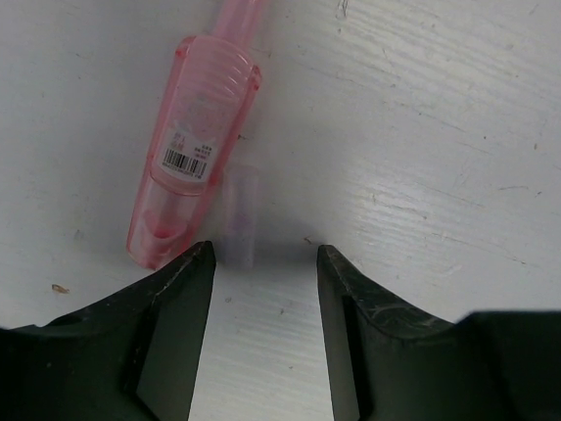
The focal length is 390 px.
Tell me the distance between pixel (50, 141) and pixel (232, 309).
(A) 5.0 cm
(B) 9.5 cm
(C) 2.6 cm
(D) 18.3 cm
(B) 9.5 cm
Depth comparison between pixel (97, 171) and pixel (232, 309): which is farther?
(A) pixel (97, 171)
(B) pixel (232, 309)
(B) pixel (232, 309)
Checking: how far is pixel (346, 270) from my camera right now?
(A) 33.8 cm
(B) 19.5 cm
(C) 11.2 cm
(C) 11.2 cm
pixel (287, 175) vs pixel (289, 300), which is further away
(A) pixel (287, 175)
(B) pixel (289, 300)
(B) pixel (289, 300)
please estimate depth for pixel (163, 148)
(A) 12.3 cm
(B) 19.6 cm
(A) 12.3 cm
How far back from the lens is pixel (50, 141)?
(A) 13.4 cm
(B) 3.7 cm
(C) 7.1 cm
(A) 13.4 cm
